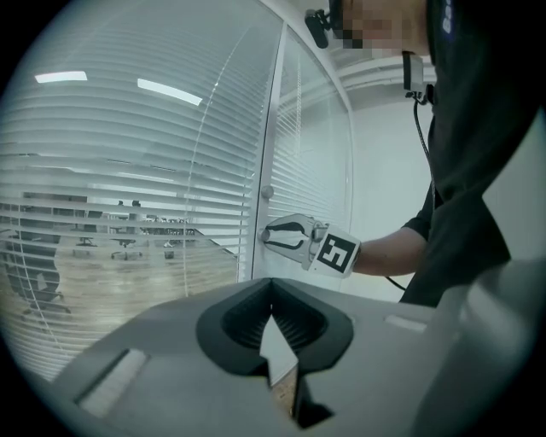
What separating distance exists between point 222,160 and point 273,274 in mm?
298

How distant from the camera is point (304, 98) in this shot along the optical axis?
0.403 meters

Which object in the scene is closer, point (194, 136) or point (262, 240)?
point (194, 136)

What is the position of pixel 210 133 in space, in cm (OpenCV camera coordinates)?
(-11.9, -15.7, 20.5)

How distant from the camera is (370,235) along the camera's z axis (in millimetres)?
788

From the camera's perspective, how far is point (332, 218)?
0.615 meters

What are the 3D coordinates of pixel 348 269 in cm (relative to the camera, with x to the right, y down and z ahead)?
(11.6, 8.2, 17.4)

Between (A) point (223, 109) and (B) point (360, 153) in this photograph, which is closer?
(A) point (223, 109)

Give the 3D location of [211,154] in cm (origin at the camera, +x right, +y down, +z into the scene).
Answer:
(-11.6, -11.6, 21.5)

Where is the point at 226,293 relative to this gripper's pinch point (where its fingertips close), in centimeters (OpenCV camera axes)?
(-3.9, -0.2, -3.3)

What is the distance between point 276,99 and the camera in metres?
0.282

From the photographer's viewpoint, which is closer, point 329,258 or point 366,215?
point 329,258

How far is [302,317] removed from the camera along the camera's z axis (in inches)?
2.62

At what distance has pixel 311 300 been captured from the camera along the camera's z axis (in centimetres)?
6.9

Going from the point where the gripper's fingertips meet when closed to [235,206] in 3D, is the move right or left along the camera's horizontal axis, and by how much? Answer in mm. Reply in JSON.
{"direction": "left", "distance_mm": 86}

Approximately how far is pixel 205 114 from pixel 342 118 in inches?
39.22

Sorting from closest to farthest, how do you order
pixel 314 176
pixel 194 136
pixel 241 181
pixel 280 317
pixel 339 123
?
1. pixel 280 317
2. pixel 194 136
3. pixel 241 181
4. pixel 314 176
5. pixel 339 123

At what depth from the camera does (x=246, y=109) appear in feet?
0.794

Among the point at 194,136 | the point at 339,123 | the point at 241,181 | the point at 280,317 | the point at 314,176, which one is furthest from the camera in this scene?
the point at 339,123

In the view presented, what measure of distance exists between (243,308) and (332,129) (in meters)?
0.826

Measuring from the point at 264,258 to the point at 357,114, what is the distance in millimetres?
1426

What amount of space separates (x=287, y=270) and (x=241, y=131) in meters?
0.387

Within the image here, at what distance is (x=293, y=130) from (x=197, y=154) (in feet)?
0.997

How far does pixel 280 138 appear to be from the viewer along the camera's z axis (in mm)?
325

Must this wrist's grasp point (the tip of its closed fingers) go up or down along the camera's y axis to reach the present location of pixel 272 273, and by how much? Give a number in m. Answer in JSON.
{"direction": "down", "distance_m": 0.098}

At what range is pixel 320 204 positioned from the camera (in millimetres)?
509

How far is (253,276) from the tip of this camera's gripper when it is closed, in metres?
0.194
